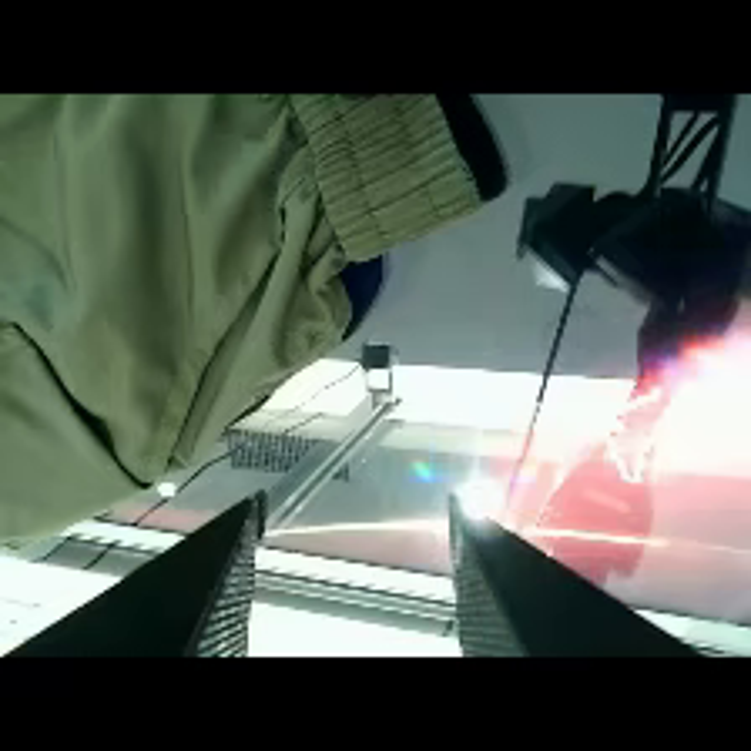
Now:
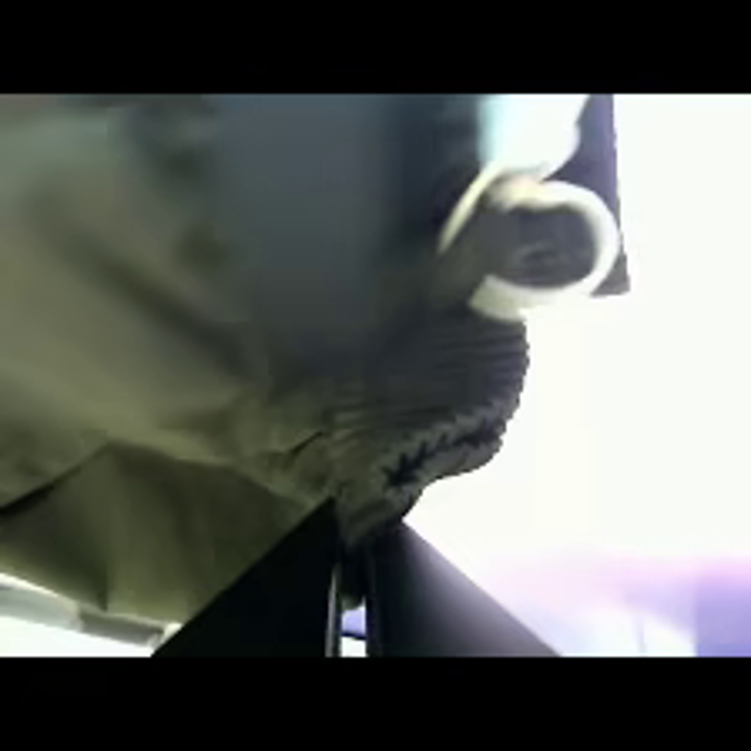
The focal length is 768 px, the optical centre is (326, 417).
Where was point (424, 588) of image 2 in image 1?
on the gripper
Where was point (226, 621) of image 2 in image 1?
on the gripper
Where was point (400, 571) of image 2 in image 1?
on the gripper
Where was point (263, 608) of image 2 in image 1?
on the gripper
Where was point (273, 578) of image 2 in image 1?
on the gripper
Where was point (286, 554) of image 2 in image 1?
on the gripper
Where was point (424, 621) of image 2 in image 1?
on the gripper
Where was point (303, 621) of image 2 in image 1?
on the gripper
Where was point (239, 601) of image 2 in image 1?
on the gripper
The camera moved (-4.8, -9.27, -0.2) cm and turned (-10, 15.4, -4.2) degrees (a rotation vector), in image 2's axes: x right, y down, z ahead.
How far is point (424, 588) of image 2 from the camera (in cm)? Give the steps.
Match in image 1: it moves with the camera, so can't triangulate
Depth ≈ 12.0 cm
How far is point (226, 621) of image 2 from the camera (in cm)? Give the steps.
Match in image 1: it moves with the camera, so can't triangulate
Depth ≈ 10.8 cm
